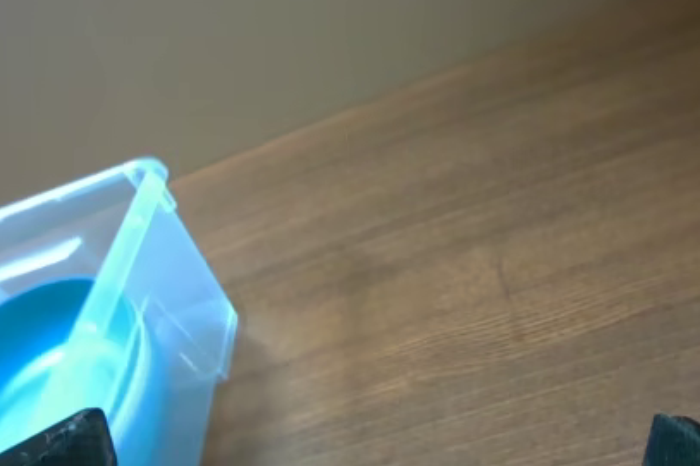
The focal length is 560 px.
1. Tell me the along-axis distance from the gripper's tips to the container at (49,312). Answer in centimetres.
Looks like 27.1 cm.
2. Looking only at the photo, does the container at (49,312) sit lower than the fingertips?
No.
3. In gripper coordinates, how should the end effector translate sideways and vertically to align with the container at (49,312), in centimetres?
It's 25.4 cm left and 14.9 cm down in the gripper's frame.
